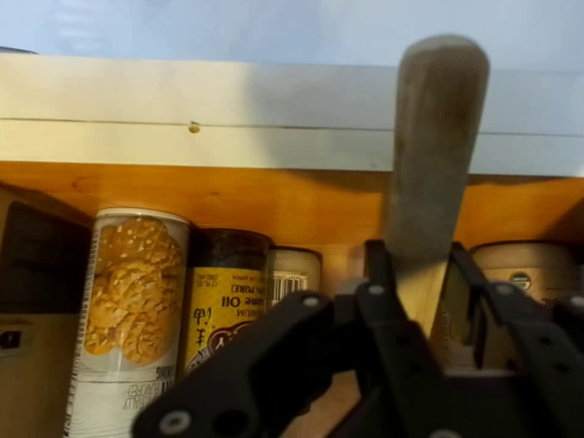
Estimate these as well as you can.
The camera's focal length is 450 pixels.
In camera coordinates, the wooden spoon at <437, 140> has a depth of 12 cm.
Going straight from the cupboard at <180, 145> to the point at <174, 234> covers 10 cm.
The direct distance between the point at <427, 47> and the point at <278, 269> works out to 29 cm.
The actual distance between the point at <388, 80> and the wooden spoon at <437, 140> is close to 9 cm.
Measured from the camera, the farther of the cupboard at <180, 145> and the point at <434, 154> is the cupboard at <180, 145>.
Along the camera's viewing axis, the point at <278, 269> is 38 cm out.
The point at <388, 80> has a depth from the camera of 20 cm.
